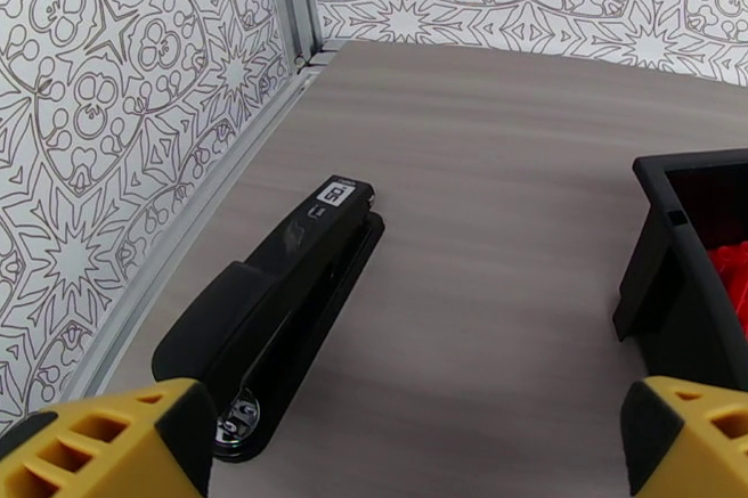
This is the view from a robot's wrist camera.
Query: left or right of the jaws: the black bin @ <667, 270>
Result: right
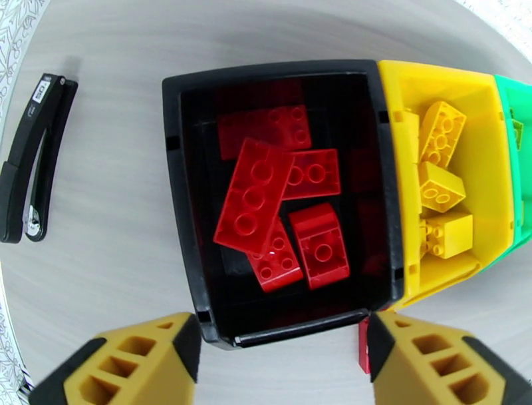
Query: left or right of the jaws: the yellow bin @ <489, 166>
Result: right
